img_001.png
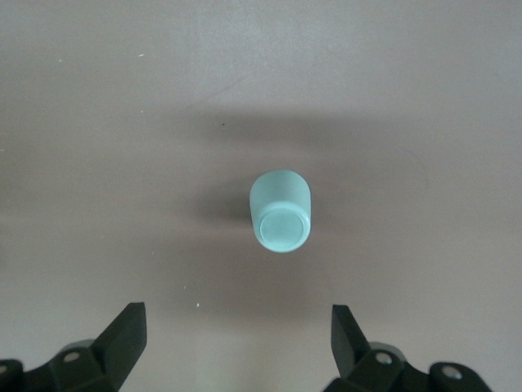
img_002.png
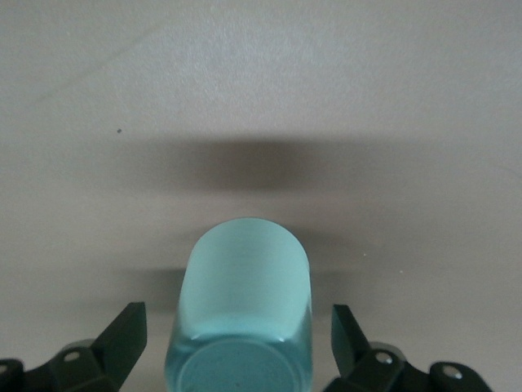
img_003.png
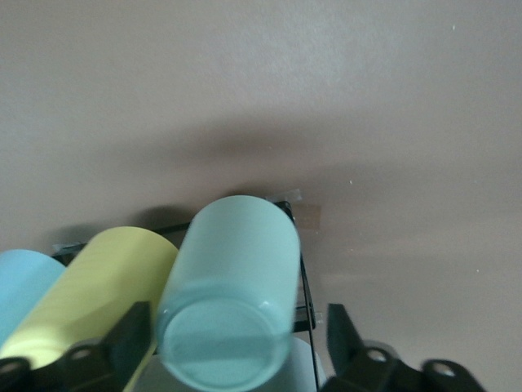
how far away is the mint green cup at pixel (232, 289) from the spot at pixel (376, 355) about 5.8cm
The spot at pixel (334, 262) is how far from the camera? about 29.2cm
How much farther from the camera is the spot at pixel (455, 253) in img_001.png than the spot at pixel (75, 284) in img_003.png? 25.7cm
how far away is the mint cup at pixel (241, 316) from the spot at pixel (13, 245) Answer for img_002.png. about 16.3cm
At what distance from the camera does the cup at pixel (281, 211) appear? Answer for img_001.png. about 29.9cm
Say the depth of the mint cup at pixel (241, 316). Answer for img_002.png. about 10.9cm
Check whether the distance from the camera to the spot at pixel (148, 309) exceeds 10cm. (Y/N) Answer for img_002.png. Y
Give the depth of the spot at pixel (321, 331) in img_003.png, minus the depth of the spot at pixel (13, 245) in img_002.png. 12.9cm
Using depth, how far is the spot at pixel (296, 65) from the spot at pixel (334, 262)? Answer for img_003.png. about 17.4cm
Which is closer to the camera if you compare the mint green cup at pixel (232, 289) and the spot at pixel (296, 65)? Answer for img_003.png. the mint green cup at pixel (232, 289)
